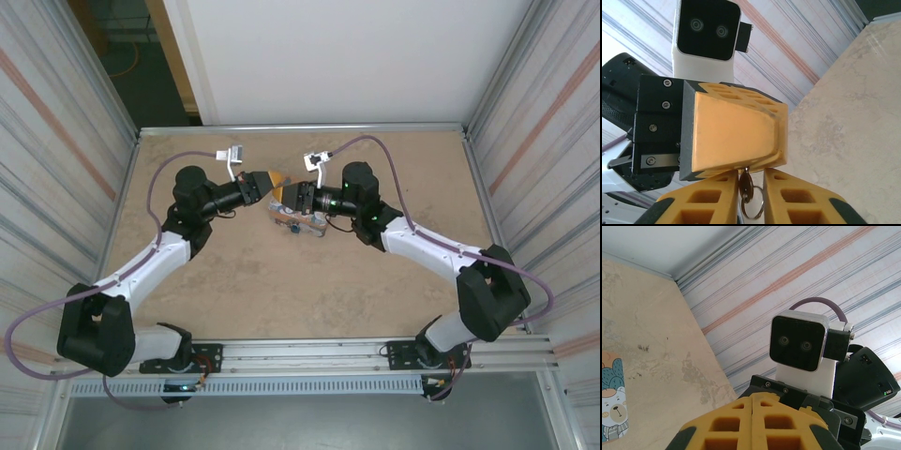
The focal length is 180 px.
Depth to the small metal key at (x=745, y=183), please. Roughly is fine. 0.09 m.
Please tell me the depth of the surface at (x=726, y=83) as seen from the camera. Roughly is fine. 0.12 m.
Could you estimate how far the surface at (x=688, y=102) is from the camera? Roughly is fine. 0.09 m.
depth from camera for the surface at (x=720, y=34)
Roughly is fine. 0.14 m.
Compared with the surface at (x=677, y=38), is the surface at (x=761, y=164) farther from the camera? No.
